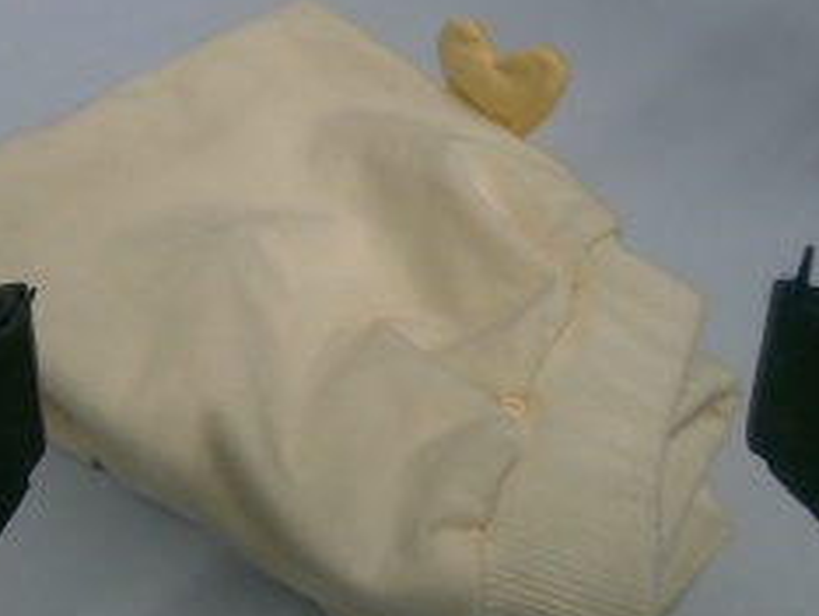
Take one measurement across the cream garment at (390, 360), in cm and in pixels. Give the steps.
True span ≈ 19.2 cm
Edge pixels: (50, 127), (697, 570)
Span in pixels = √((697 - 50)² + (570 - 127)²) = 784 px
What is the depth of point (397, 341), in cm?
16.4
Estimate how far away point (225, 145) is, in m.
0.223
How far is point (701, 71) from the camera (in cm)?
32.4
